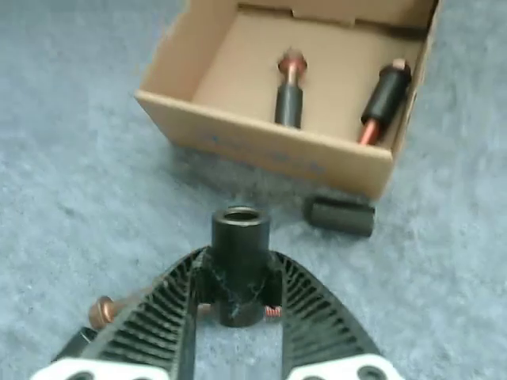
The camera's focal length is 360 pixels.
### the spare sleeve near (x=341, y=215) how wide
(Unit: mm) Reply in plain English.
Somewhere near 18 mm.

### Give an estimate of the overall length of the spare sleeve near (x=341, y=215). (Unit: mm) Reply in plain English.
44 mm, roughly.

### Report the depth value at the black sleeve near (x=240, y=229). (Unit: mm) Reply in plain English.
Roughly 103 mm from the viewpoint.

